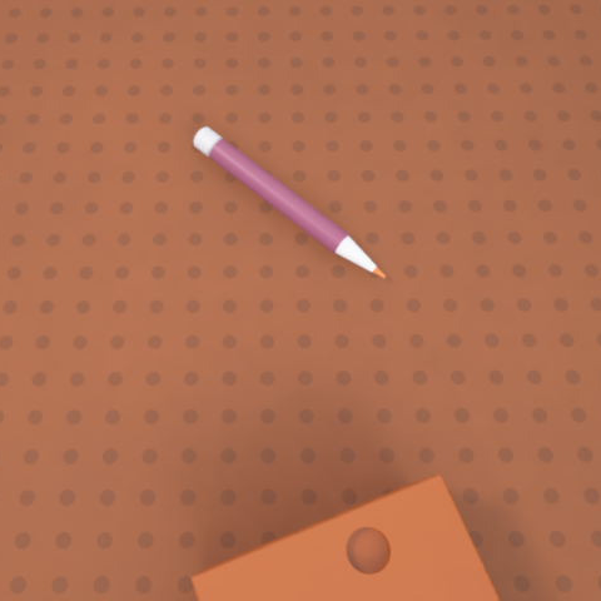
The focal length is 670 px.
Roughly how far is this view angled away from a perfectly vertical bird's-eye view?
20°
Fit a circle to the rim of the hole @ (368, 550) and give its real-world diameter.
12 millimeters
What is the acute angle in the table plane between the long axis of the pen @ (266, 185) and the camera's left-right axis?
40°
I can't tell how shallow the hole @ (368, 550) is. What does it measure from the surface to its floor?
3 millimeters
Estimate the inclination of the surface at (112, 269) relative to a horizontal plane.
0°
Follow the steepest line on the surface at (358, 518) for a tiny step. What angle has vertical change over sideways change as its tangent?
0°
